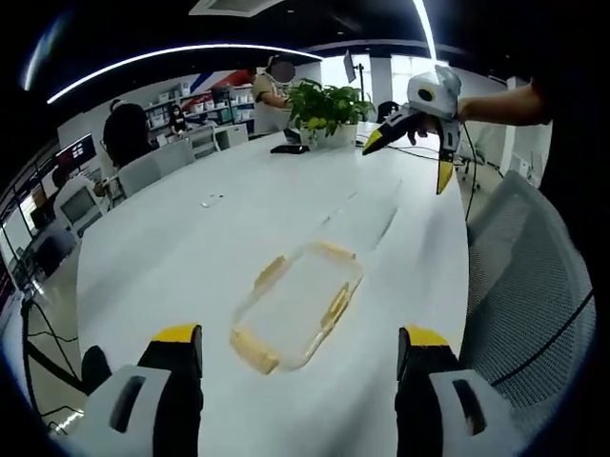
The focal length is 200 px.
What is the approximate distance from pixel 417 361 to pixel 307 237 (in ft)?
0.937

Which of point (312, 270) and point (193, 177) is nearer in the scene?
point (312, 270)

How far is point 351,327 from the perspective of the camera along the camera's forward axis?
210 mm

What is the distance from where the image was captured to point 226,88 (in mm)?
3480

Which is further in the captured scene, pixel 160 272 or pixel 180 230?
pixel 180 230

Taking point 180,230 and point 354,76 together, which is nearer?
point 180,230

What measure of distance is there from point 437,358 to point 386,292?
0.603ft

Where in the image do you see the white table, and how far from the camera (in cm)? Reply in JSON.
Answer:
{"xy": [191, 247], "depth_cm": 34.9}

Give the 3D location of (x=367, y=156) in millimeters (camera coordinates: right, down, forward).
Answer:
(253, -307, 714)

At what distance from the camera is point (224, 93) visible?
11.592 feet

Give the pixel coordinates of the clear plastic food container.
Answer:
[297,304]

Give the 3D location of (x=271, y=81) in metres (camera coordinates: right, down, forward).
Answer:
(-0.265, -1.315, 1.335)

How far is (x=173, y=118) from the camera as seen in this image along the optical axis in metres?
3.478

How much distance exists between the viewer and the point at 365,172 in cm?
57.3

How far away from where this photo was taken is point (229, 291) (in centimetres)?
26.2

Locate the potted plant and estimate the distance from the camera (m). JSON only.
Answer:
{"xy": [325, 107], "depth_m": 0.699}

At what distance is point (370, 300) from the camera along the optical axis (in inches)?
9.29

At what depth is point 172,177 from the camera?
78.5 centimetres

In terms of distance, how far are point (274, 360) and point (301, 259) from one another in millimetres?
160

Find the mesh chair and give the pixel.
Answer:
(528, 286)

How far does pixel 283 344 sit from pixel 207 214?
36.2cm

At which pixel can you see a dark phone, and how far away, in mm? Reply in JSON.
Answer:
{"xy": [288, 149], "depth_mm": 822}
